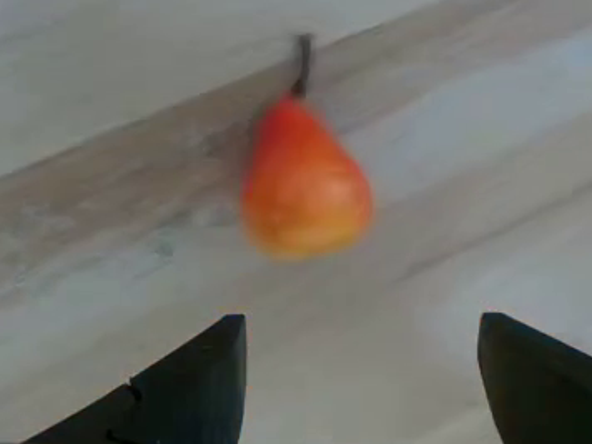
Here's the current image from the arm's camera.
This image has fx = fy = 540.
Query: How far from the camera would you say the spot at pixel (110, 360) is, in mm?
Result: 136 millimetres
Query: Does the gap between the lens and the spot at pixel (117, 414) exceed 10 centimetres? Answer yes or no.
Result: no
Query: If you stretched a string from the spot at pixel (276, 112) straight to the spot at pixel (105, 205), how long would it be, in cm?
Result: 4.4 centimetres
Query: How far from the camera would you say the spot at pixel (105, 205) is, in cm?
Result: 12.2 centimetres
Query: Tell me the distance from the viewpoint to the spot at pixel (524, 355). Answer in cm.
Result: 8.5 centimetres
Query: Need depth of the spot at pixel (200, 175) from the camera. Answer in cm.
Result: 12.8 centimetres
